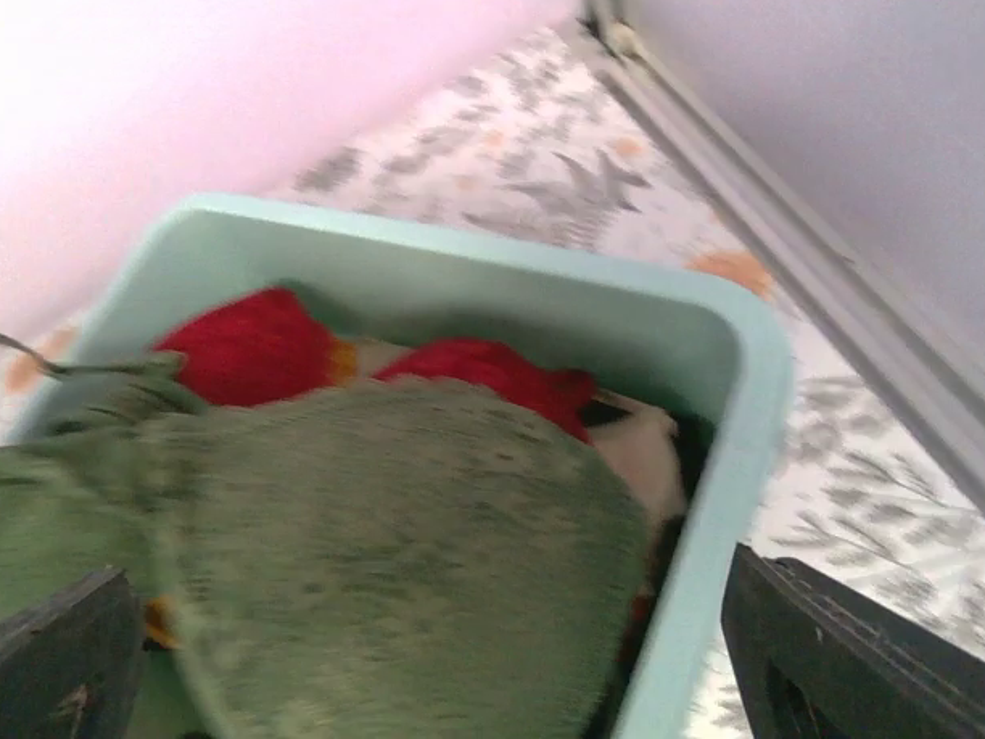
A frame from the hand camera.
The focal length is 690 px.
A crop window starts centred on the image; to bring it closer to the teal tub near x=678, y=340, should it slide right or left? Right
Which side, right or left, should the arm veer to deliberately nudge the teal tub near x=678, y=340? Right
